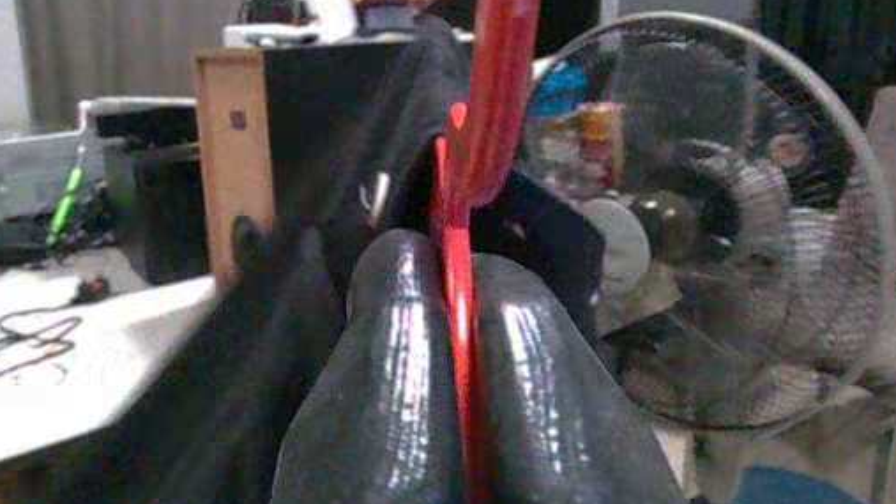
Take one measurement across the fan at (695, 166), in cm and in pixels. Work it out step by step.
Physical size ≈ 39.7 cm
Edge pixels: (622, 19), (816, 407)
Size in the image = sqrt((816 - 622)^2 + (407 - 19)^2) = 434 px
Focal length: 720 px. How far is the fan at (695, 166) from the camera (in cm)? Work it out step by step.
Depth = focal length * physical size / size in the image = 720 * 39.7 / 434 = 65.9 cm
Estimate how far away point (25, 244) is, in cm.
115.2
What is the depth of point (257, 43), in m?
0.859
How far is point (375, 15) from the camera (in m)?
0.888
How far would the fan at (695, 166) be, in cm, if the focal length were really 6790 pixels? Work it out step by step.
Depth = focal length * physical size / size in the image = 6790 * 39.7 / 434 = 621.1 cm
